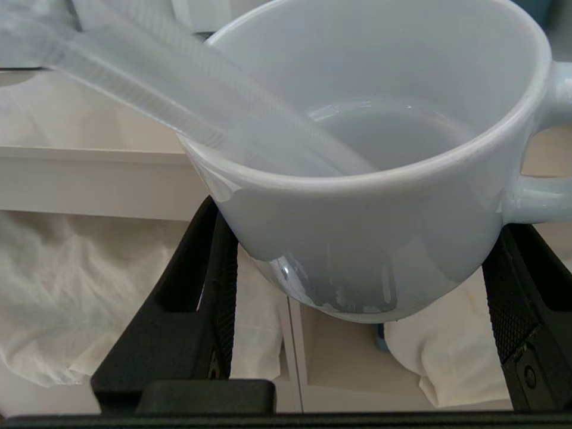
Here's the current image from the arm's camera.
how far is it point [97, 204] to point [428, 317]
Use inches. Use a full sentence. The straight-line distance between point [97, 204] and point [428, 317] is 21.1 inches.
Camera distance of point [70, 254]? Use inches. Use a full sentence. Along the camera's viewing axis, point [70, 254] is 31.3 inches out.
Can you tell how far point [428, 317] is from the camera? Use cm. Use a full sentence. From the viewpoint of this photo, point [428, 317] is 64.8 centimeters away.
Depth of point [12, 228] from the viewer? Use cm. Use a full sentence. Measured from the camera, point [12, 228] is 86.3 centimeters away.
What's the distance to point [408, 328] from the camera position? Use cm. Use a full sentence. From the lens, point [408, 328] is about 66.8 centimeters away.
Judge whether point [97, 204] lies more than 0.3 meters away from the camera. yes
